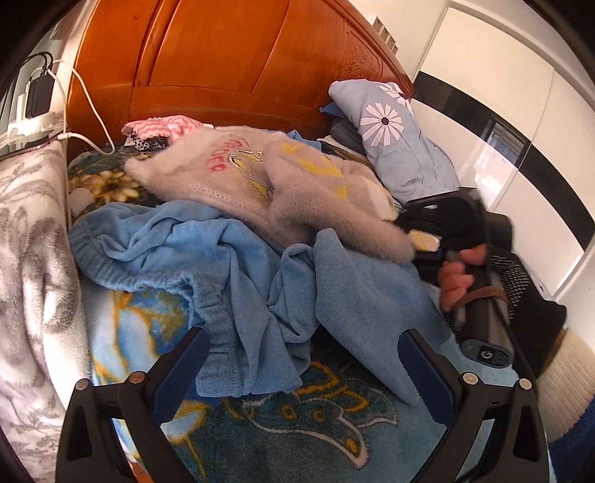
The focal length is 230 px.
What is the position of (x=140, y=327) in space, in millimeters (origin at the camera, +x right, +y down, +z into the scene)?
(-102, 42, 117)

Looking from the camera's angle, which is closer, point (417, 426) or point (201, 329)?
point (201, 329)

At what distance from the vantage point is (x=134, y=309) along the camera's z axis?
122mm

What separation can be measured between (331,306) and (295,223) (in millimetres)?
79

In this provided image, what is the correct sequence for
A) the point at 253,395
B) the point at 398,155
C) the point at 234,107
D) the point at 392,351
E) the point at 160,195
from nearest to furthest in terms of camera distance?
the point at 253,395 < the point at 392,351 < the point at 160,195 < the point at 234,107 < the point at 398,155

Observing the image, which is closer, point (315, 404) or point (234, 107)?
point (315, 404)

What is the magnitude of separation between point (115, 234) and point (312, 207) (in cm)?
15.4

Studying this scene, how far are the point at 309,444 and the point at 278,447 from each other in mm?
19

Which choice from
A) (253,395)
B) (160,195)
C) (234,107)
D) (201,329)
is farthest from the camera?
(234,107)

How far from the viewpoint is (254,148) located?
35.2cm

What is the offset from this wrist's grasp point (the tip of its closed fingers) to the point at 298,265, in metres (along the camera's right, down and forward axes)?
(-0.001, -0.033, 0.020)

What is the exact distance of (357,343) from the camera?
13.9cm

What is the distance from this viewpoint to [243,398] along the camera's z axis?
0.115 m

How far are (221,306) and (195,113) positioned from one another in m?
0.436

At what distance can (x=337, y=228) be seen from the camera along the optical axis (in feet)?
0.594

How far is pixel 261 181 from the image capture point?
0.863 feet

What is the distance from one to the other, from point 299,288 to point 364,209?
18.6cm

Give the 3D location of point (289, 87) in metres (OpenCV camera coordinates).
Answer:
(-0.028, -0.458, 0.479)

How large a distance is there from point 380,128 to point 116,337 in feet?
2.107

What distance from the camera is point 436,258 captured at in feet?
0.751

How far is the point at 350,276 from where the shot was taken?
0.151 meters

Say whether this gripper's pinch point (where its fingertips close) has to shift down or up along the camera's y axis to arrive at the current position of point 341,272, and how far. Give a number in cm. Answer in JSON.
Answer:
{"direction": "up", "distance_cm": 2.8}

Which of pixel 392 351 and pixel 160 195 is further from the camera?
pixel 160 195

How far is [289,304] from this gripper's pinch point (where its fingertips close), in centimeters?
1.6

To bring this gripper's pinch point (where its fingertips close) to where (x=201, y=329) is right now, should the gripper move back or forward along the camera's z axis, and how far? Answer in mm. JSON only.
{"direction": "back", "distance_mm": 33}

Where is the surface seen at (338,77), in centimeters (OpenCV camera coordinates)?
(12.3, -59.3, 55.6)

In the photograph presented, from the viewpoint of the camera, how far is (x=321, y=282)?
0.144 m
